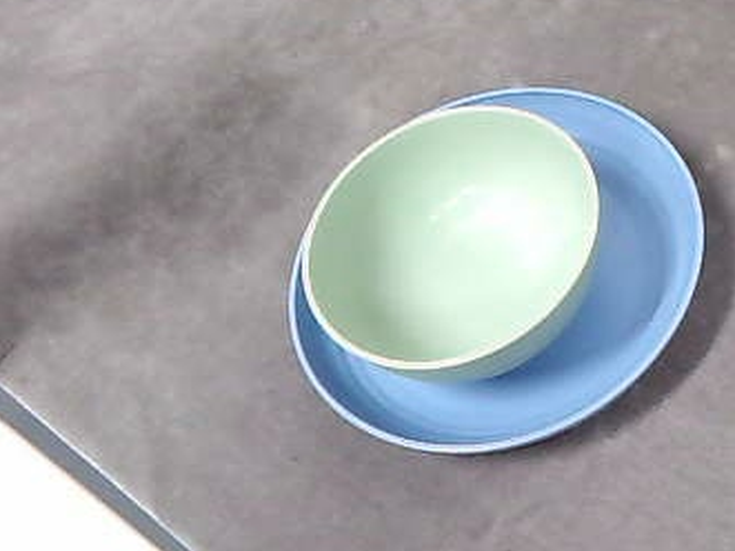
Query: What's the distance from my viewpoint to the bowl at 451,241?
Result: 19.5 inches
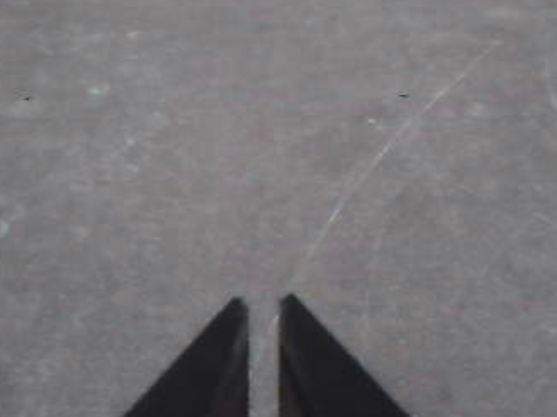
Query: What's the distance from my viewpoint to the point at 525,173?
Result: 16.0 inches
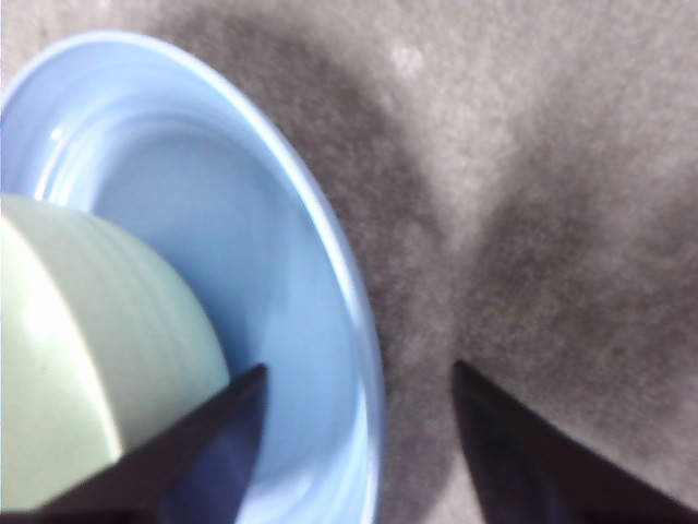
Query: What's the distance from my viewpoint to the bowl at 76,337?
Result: 3.9 inches
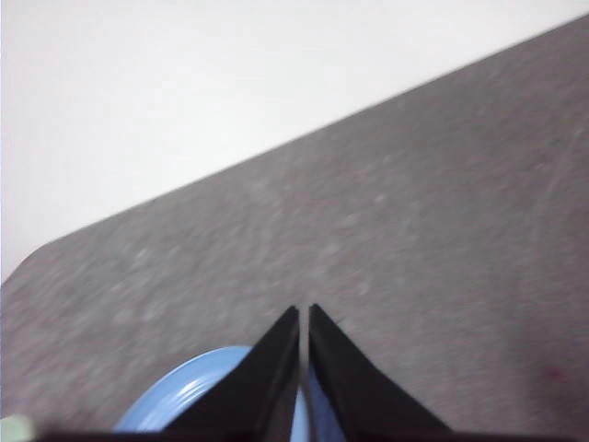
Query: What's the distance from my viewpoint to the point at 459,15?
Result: 23.9 inches
